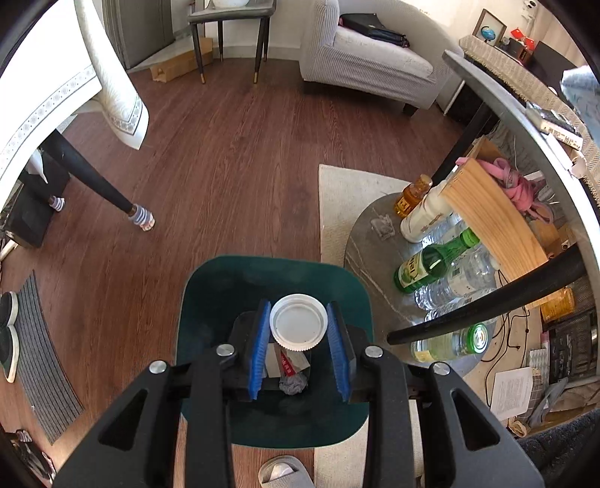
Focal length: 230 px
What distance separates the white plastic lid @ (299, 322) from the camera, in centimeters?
I'd say 11.7 centimeters.
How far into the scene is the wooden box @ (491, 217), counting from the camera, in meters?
Close to 0.219 meters.
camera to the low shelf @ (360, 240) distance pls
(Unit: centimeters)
47.3 centimeters.
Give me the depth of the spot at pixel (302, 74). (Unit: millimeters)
About 832 millimeters from the camera.
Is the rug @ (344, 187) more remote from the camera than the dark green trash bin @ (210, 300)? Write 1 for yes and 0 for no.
1
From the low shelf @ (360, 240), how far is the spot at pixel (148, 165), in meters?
0.742 meters
